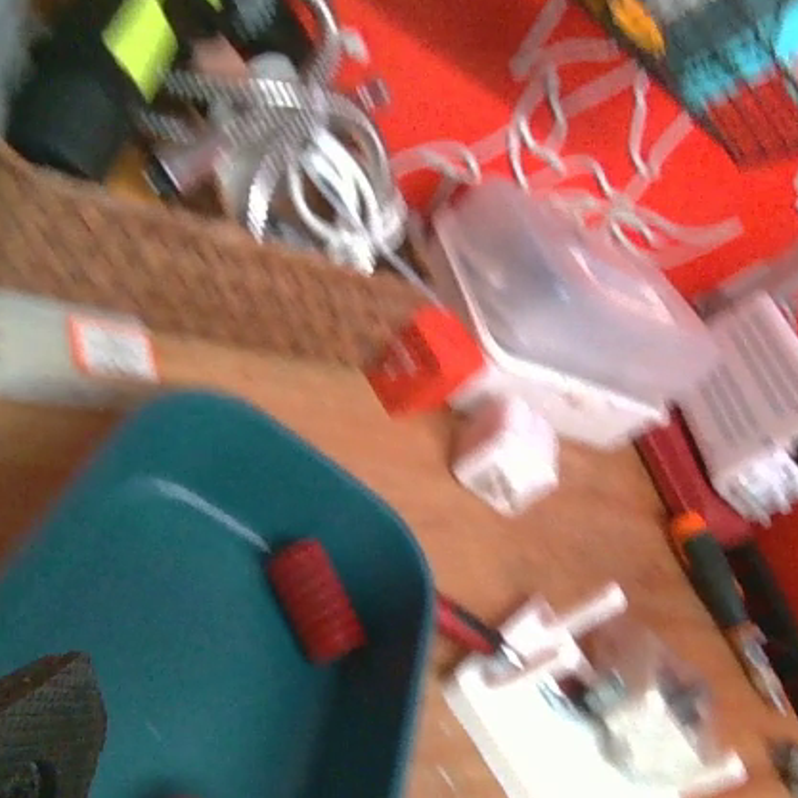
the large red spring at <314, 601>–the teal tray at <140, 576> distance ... 8.0 cm
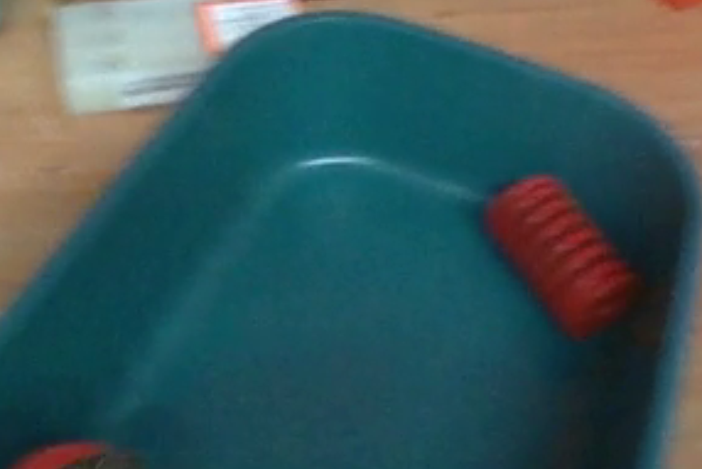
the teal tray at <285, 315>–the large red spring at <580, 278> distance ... 9.8 cm
